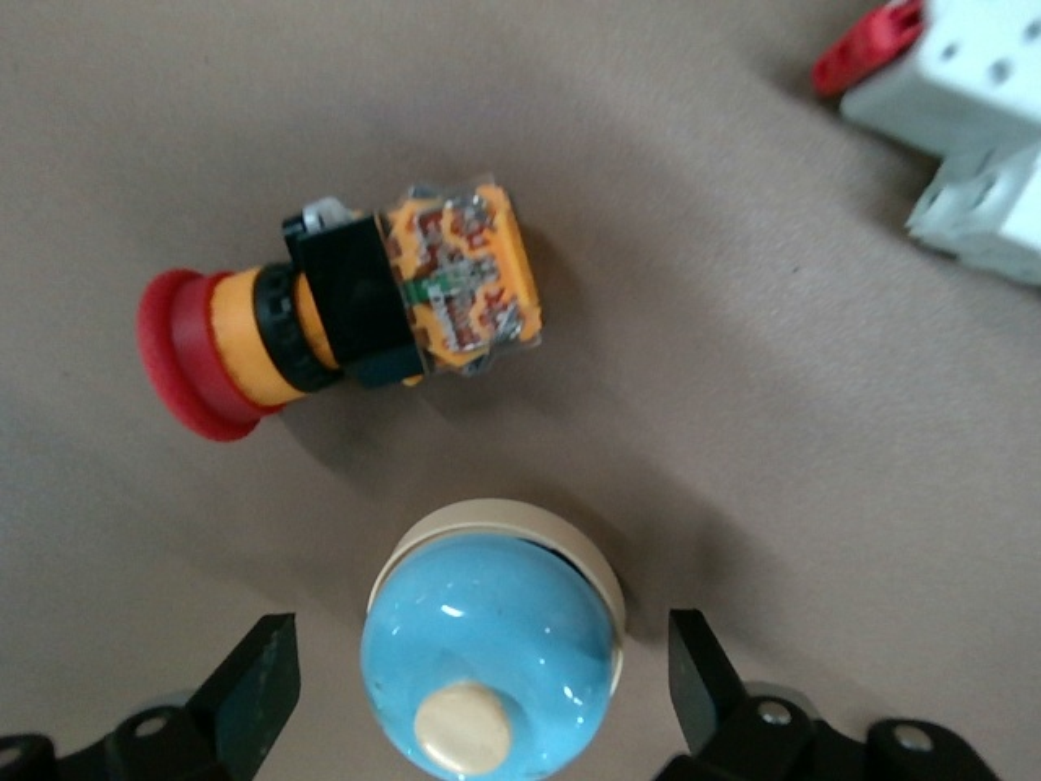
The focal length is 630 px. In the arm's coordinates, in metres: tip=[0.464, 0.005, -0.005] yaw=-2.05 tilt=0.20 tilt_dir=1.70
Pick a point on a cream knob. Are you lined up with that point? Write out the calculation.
Cream knob: at (464, 728)
Where the gripper would land: (482, 622)
Error right in the image ≈ 0.005 m, after correcting for the viewing angle (in raw pixels, the point is left of the landing spot)
Error up in the image ≈ 0.001 m
Image right, in the arm's axes = (cos(yaw), sin(yaw)) = (cos(-2.05), sin(-2.05)) = (-0.461, -0.887)
Image up, in the arm's axes = (-sin(yaw), cos(yaw)) = (0.887, -0.461)
Move = error right × image right + error up × image up = 0.005 × (-0.461, -0.887) + 0.001 × (0.887, -0.461) = (-0.001, -0.005) m
Target = tip + move = (0.464, 0.005) + (-0.001, -0.005) = (0.463, 0.000) m
Distance to move = √((-0.001)² + (-0.005)²) = 0.005 m
Lined up (within 0.02 m)? 0.005 < 0.02, so yes
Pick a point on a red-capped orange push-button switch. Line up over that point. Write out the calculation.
Red-capped orange push-button switch: at (326, 327)
Where the gripper would land: (482, 622)
Error right in the image ≈ -0.021 m
Error up in the image ≈ 0.080 m
Image right, in the arm's axes = (cos(yaw), sin(yaw)) = (cos(-2.05), sin(-2.05)) = (-0.461, -0.887)
Image up, in the arm's axes = (-sin(yaw), cos(yaw)) = (0.887, -0.461)
Move = error right × image right + error up × image up = -0.021 × (-0.461, -0.887) + 0.080 × (0.887, -0.461) = (0.081, -0.018) m
Target = tip + move = (0.464, 0.005) + (0.081, -0.018) = (0.545, -0.013) m
Distance to move = √(0.081² + (-0.018)²) = 0.083 m
Already lined up (within 0.02 m)? 0.083 ≥ 0.02, so no
